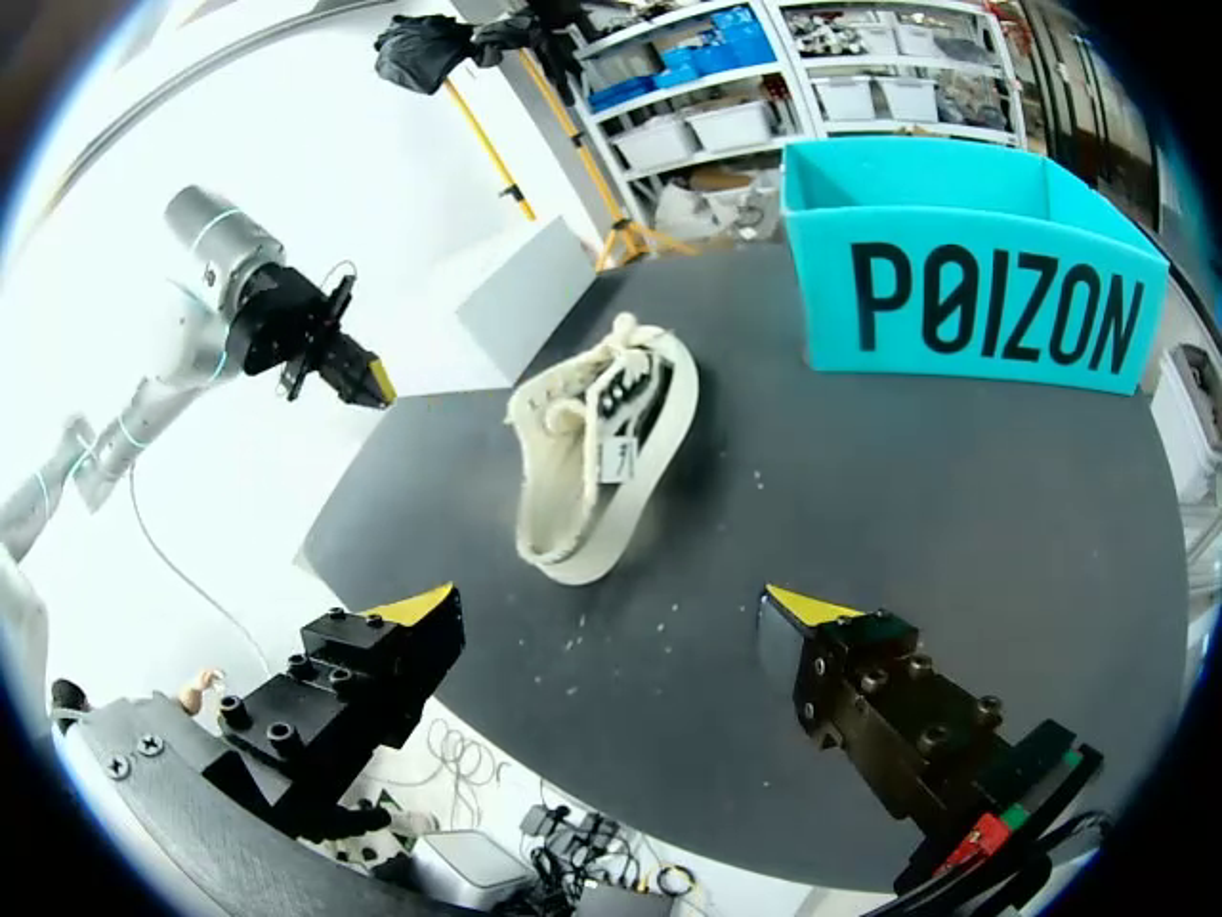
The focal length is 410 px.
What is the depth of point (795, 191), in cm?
30.4
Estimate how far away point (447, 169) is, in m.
1.476
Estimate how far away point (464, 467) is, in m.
0.481
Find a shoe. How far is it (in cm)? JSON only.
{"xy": [600, 421], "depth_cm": 28.5}
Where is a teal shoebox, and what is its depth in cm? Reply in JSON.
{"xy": [909, 291], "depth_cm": 22.6}
